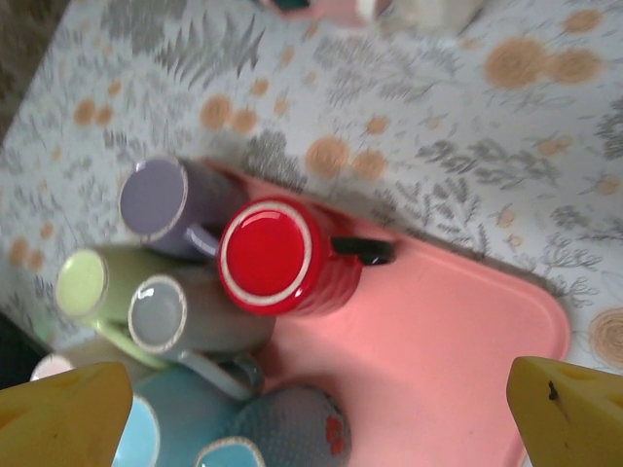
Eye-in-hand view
Input: Work out the vector from the gripper's fingertips to the mug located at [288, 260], giving x, y, z in centimetres along the camera axes x right, y down, z forward.
Output: (-1.8, -1.8, 15.7)
